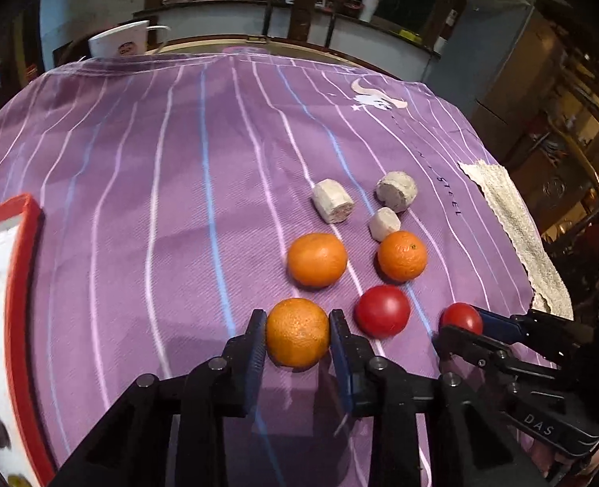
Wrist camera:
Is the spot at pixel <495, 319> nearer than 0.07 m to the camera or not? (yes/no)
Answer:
No
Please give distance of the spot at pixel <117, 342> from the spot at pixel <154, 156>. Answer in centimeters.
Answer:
About 15.4 cm
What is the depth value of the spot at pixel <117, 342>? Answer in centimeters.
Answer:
About 10.3 cm
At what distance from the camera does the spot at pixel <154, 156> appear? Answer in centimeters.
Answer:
About 17.7 cm
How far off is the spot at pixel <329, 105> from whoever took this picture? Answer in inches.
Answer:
About 11.1 in
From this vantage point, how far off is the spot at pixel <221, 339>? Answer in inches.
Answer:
About 4.8 in
